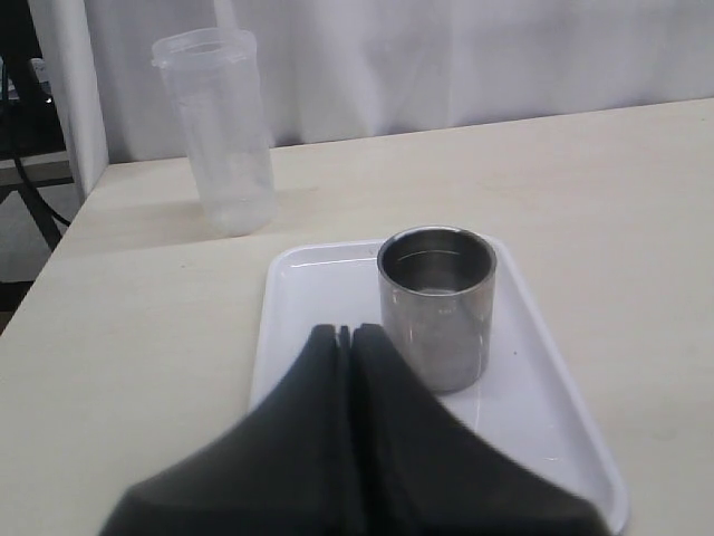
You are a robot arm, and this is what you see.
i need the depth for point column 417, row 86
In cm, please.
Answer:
about 65.8 cm
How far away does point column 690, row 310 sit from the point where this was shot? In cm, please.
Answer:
about 38.0 cm
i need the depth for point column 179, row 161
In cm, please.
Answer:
about 66.7 cm
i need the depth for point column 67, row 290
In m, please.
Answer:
about 0.459 m
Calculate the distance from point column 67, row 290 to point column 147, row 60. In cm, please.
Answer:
about 28.0 cm
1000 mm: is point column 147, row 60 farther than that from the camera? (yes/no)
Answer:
no
